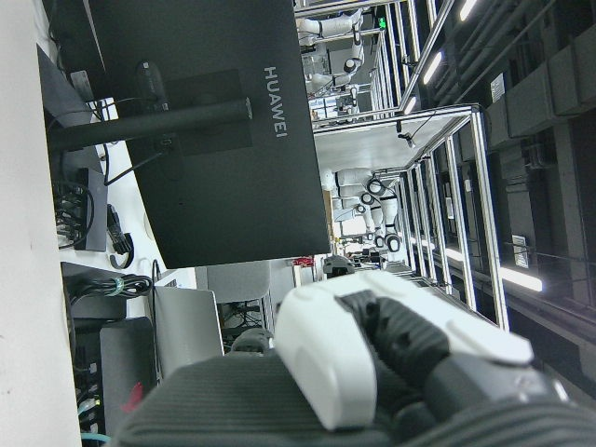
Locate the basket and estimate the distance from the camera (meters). not in this picture
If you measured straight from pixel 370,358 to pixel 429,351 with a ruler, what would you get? 0.013 m
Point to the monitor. 199,122
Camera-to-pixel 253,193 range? 0.754 m
